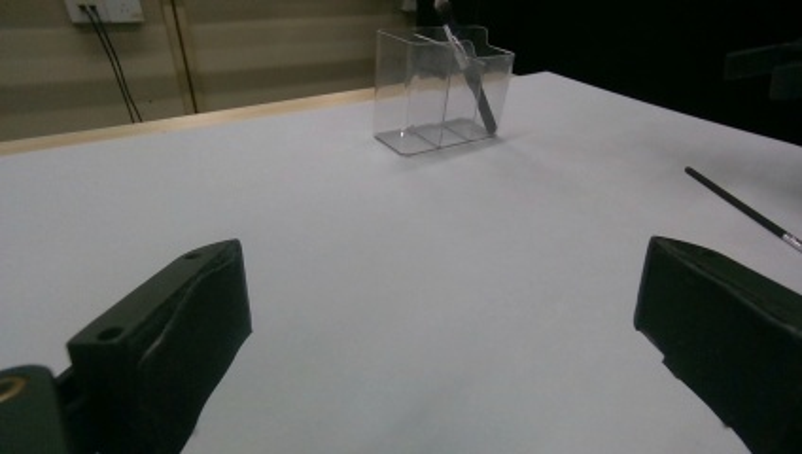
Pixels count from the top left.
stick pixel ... (742, 209)
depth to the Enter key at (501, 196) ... Not in the image.
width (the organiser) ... 13 centimeters.
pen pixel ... (470, 76)
